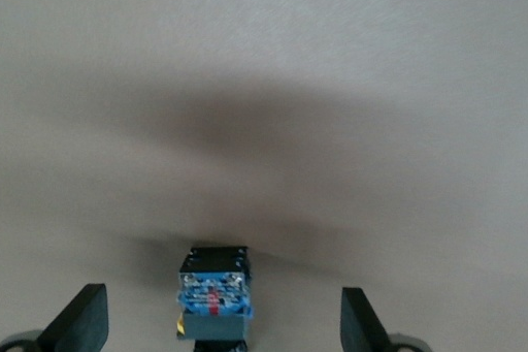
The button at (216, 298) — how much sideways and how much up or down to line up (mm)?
left 8 mm, down 17 mm
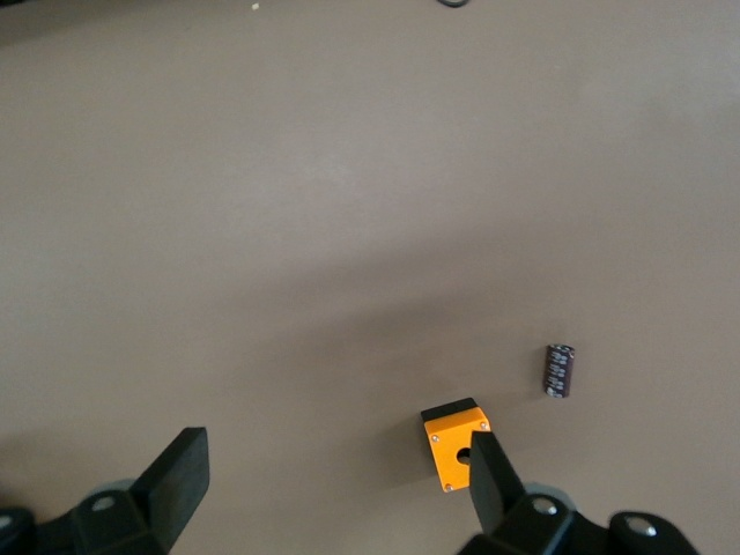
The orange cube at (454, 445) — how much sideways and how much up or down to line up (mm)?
right 110 mm, down 176 mm
